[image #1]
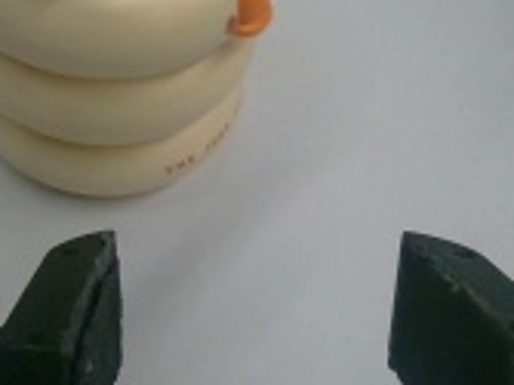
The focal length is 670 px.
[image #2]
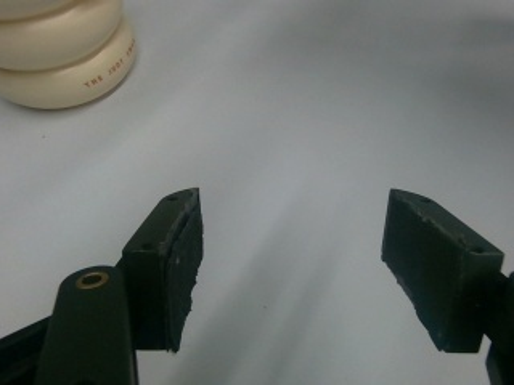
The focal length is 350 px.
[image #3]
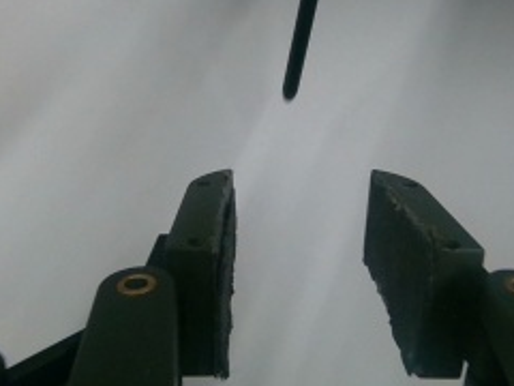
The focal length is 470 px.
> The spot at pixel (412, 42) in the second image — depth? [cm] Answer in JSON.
{"estimate_cm": 29.0}
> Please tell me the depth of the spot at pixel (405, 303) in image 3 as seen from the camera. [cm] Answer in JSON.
{"estimate_cm": 8.4}
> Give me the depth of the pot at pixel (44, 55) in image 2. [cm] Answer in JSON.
{"estimate_cm": 19.7}
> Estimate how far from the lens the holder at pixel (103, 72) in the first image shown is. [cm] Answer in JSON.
{"estimate_cm": 18.0}
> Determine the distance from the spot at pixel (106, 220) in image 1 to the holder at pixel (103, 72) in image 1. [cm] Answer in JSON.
{"estimate_cm": 7.6}
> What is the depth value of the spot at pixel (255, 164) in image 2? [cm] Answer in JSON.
{"estimate_cm": 22.3}
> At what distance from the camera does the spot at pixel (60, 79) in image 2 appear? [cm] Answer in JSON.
{"estimate_cm": 21.4}
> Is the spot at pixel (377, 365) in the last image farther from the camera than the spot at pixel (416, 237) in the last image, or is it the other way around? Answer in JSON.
{"estimate": "spot at pixel (377, 365) in the last image"}
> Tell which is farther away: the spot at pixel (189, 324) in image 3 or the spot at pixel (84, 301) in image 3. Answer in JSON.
{"estimate": "spot at pixel (84, 301) in image 3"}
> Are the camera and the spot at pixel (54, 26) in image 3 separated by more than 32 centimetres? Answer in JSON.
{"estimate": false}
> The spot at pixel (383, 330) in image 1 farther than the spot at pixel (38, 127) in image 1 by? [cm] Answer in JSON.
{"estimate_cm": 3.4}
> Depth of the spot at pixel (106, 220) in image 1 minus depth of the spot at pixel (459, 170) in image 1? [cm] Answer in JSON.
{"estimate_cm": -4.2}
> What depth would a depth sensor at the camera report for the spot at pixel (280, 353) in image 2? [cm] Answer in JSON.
{"estimate_cm": 16.9}
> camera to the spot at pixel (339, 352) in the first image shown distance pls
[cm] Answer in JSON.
{"estimate_cm": 23.3}
